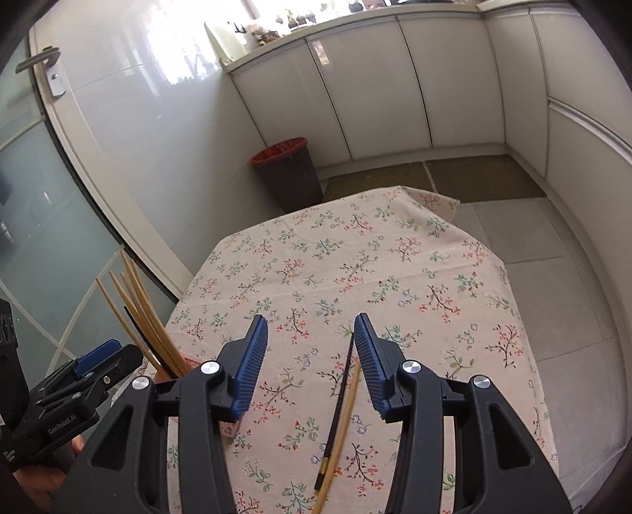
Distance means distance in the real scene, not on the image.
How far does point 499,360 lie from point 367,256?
0.840ft

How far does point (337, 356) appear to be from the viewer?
0.285 meters

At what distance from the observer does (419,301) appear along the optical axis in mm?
293

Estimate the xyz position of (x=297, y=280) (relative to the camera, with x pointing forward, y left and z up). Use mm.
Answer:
(410, 24, -31)

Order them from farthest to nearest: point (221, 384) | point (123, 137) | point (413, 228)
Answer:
1. point (123, 137)
2. point (413, 228)
3. point (221, 384)

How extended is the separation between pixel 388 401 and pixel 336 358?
0.230 metres

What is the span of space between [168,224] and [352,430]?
2.251ft

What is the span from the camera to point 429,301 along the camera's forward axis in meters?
0.287

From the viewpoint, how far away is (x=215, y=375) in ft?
0.230

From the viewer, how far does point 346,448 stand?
0.649 feet

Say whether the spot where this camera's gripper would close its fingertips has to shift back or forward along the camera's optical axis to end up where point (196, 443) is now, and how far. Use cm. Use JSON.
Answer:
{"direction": "back", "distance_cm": 8.7}

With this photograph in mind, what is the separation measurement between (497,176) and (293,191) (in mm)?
914

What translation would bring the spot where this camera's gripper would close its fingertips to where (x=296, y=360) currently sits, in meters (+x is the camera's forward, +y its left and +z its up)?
(0.172, 0.021, -0.092)

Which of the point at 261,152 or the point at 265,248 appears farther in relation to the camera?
the point at 261,152

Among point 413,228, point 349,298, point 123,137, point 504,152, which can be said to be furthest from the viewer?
point 504,152

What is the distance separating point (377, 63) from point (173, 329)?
115.3 cm

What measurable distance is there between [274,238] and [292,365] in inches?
11.48

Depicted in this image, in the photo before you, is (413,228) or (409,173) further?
(409,173)

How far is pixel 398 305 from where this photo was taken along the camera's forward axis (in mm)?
302

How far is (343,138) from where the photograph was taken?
104.0cm

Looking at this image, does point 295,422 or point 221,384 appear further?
point 295,422

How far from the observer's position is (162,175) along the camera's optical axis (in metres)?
0.599

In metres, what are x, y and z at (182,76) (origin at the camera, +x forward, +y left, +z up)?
(0.621, 0.485, 0.698)

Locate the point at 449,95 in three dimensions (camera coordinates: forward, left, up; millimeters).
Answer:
(738, -594, 718)

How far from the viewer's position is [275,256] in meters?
0.474

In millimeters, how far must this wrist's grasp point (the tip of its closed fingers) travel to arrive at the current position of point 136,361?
134

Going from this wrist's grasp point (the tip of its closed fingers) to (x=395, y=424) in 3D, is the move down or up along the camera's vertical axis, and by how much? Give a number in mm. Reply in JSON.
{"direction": "down", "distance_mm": 130}
